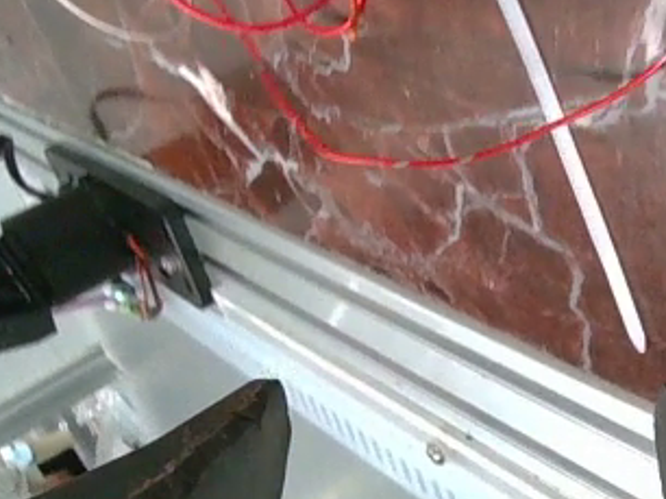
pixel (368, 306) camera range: 34.6 centimeters
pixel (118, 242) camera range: 53.4 centimeters
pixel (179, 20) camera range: 36.2 centimeters
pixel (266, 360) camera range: 47.9 centimeters
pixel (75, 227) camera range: 52.8 centimeters
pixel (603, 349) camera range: 23.2 centimeters
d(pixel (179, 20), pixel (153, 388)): 49.8 centimeters
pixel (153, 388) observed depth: 79.9 centimeters
